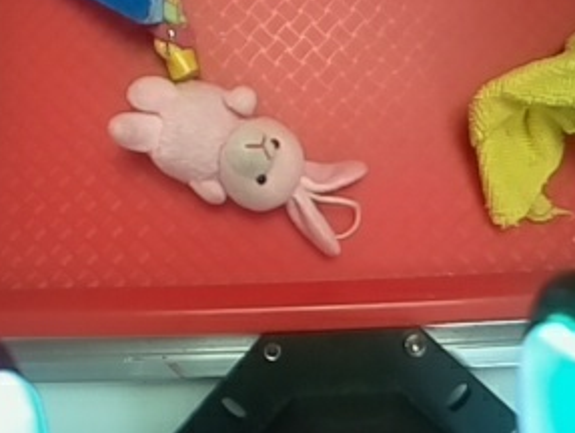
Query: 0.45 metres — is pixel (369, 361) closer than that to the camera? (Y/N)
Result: Y
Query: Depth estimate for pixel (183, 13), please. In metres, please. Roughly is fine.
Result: 0.29 metres
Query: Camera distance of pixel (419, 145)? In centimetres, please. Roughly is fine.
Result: 29 centimetres
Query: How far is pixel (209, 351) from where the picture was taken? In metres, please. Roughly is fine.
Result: 0.30 metres
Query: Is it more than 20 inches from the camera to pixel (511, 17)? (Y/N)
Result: N
